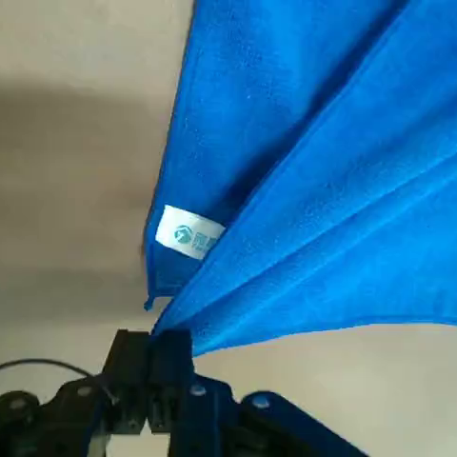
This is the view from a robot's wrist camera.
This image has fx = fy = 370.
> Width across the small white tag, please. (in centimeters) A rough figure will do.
2
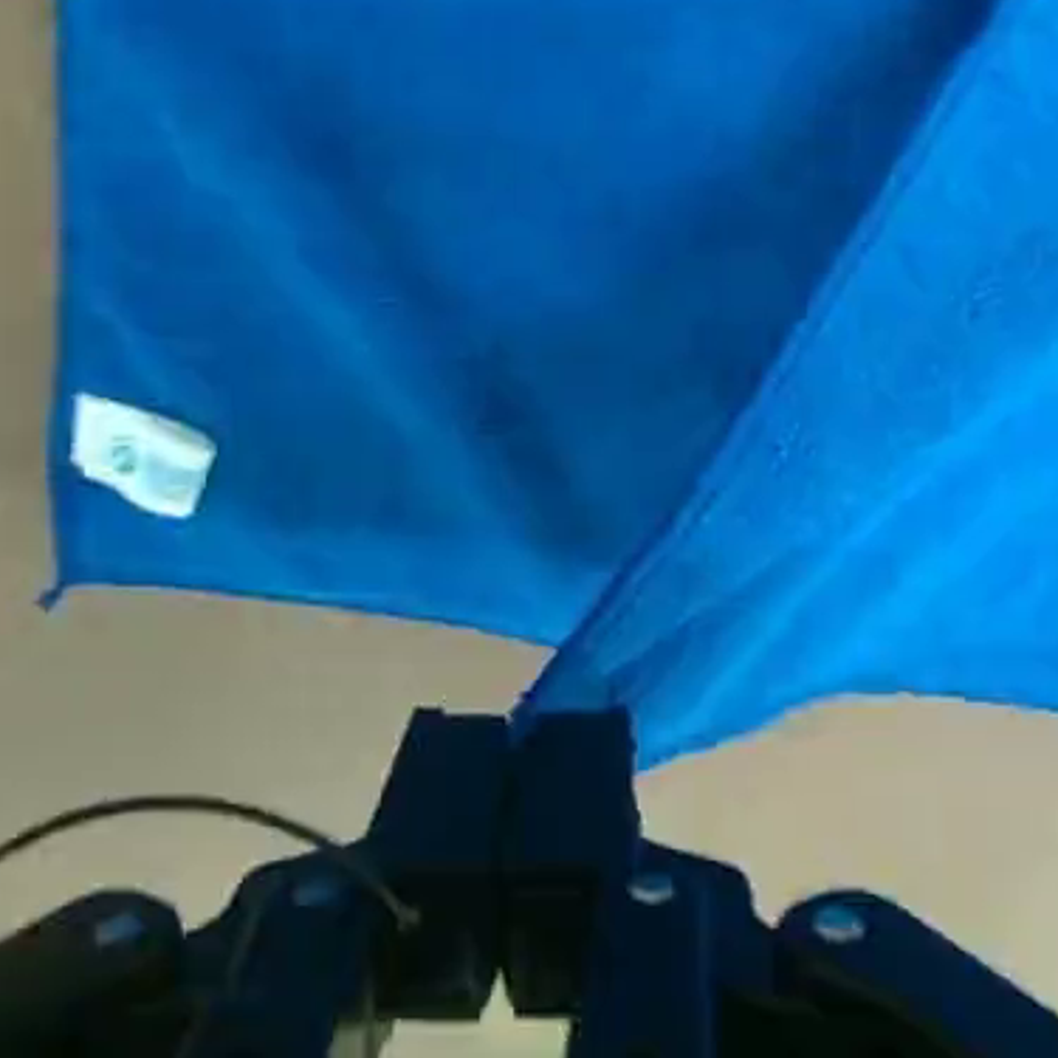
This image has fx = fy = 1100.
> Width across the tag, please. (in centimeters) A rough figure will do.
3
